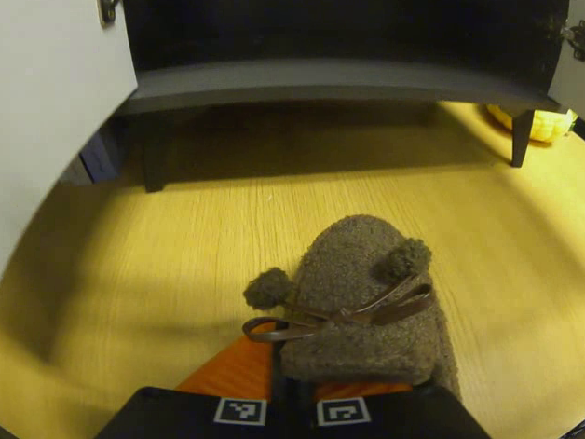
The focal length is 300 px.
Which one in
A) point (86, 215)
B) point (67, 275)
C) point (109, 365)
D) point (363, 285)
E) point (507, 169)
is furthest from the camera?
point (507, 169)

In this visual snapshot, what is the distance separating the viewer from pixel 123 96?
181 mm

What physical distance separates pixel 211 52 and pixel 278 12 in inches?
6.77

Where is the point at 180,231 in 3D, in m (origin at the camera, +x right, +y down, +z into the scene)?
(-0.103, 0.015, 0.261)

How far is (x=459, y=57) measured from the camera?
312 millimetres

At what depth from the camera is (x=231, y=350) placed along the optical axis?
117 mm

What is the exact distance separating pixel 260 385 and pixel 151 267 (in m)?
0.18

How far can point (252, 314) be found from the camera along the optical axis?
209 mm

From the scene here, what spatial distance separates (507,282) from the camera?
0.21m

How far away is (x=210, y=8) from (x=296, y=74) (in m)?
0.28

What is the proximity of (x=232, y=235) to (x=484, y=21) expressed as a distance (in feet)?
1.64

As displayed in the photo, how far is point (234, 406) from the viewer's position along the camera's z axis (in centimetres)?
7.3

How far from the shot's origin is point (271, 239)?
0.26m

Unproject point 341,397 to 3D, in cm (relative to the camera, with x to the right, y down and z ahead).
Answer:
(1.6, 7.0, 8.4)

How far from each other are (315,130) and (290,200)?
0.478 ft

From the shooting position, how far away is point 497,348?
0.17 metres

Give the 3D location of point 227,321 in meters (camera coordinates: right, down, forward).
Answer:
(-0.047, 0.086, 0.204)

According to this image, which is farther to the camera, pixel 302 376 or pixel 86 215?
pixel 86 215

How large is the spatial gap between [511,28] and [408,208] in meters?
0.34

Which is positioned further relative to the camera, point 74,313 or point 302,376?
point 74,313

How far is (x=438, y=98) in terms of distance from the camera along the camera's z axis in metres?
0.22

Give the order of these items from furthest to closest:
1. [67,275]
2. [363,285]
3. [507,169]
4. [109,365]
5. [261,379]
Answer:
[507,169], [67,275], [109,365], [363,285], [261,379]

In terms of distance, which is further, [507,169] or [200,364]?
[507,169]
